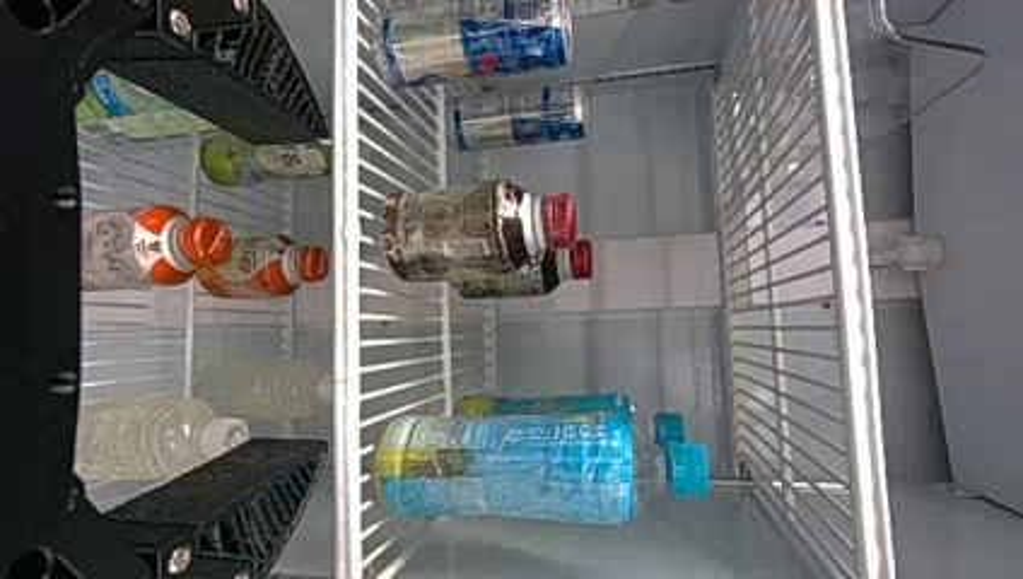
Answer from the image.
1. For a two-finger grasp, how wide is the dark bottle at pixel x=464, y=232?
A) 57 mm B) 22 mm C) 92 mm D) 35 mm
A
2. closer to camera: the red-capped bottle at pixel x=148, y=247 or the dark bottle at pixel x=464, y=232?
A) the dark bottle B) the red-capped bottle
A
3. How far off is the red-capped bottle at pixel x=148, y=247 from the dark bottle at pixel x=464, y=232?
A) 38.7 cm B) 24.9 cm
B
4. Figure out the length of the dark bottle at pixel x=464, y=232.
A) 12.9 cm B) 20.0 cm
A
